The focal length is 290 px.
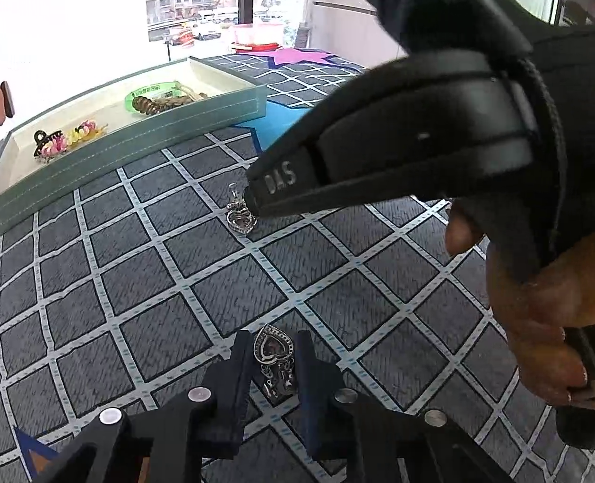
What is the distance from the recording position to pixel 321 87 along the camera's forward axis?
35.2cm

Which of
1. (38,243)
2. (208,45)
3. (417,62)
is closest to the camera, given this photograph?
(417,62)

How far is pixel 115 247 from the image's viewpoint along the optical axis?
0.15 m

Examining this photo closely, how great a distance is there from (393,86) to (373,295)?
0.405 feet

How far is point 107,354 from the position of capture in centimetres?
11.0

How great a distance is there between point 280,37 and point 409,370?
2.10 metres

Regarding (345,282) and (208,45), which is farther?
(208,45)

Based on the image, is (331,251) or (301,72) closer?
(331,251)

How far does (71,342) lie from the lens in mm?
110

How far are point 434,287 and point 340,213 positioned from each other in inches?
2.97

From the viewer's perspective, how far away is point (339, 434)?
6.1 centimetres

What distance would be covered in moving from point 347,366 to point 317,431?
0.205ft

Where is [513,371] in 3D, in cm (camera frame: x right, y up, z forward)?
(12.6, -7.0, 12.1)

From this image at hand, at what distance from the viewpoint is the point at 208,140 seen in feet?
0.79

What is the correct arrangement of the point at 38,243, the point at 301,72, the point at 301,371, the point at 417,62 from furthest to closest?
the point at 301,72 > the point at 38,243 > the point at 301,371 > the point at 417,62

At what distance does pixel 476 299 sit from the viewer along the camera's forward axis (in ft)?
0.50

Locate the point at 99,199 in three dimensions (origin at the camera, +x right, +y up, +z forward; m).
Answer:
(-0.147, 0.035, 0.182)

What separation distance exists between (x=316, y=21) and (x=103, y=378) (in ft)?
7.77

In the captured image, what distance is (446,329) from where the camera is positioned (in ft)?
0.45

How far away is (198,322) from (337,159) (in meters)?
0.11

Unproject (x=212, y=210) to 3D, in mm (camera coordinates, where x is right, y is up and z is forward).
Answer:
(-54, 20, 181)

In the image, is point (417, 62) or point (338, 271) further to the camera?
point (338, 271)

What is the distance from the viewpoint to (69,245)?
15.1 cm
